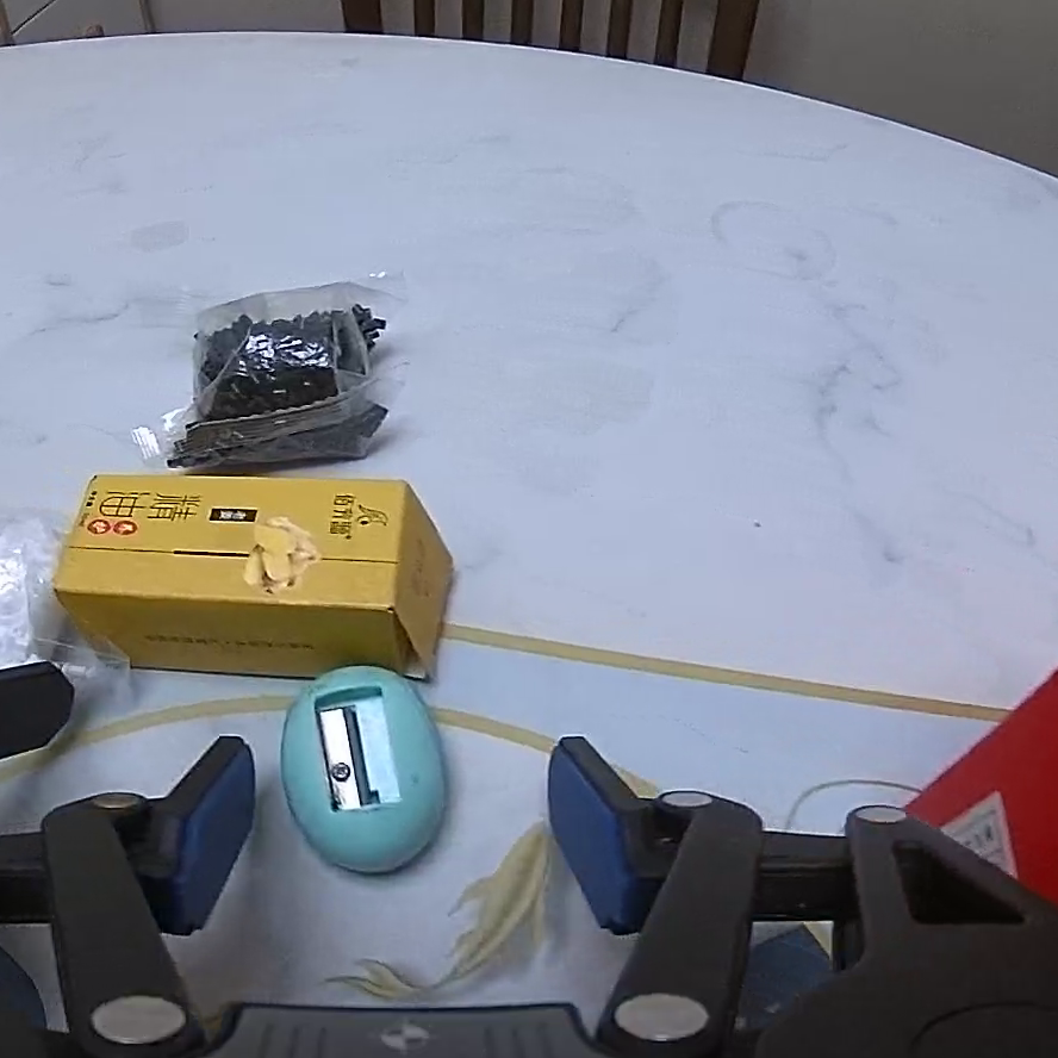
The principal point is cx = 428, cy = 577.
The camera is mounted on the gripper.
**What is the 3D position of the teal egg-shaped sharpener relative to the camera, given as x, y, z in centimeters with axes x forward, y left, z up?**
(15.5, 0.6, -4.4)

